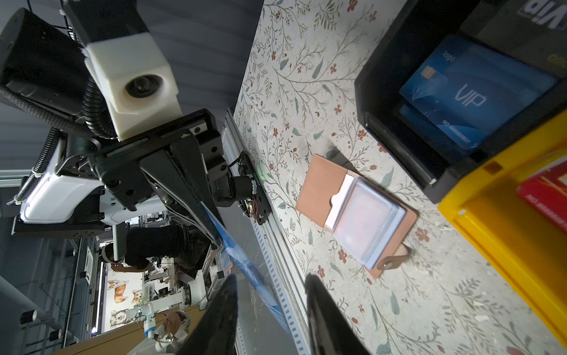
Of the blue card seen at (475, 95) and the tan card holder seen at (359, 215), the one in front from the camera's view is the blue card.
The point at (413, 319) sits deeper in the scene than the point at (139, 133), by 2.7 inches.
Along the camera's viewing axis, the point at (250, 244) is 23.6 inches out.
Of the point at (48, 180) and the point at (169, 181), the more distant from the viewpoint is the point at (48, 180).
